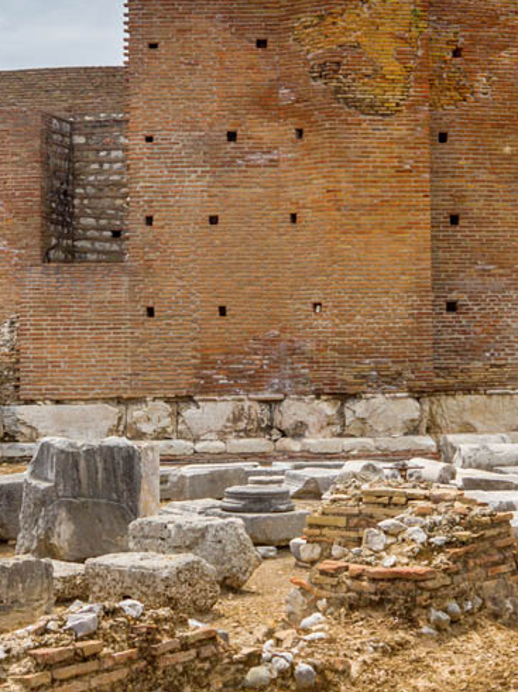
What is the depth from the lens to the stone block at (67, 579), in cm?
755.1
